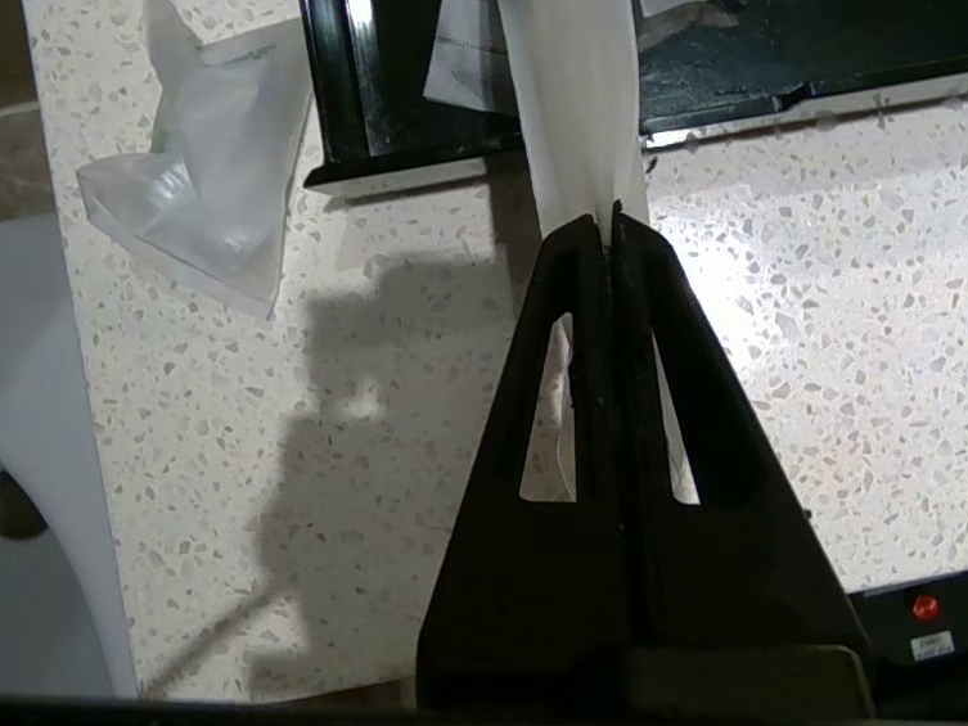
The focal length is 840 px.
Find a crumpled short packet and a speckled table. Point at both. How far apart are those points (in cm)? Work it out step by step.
Crumpled short packet: at (206, 167), depth ≈ 23.6 cm
Speckled table: at (932, 302), depth ≈ 25.5 cm
Offset in the image plane ≈ 21.7 cm
Depth offset = 25.5 − 23.6 = 1.9 cm
Distance = √(offset in the image plane² + depth offset²) = √(21.7² + 1.9²) = 21.8 cm
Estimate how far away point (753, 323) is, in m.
0.26
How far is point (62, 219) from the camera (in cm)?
26.7
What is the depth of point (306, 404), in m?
0.26
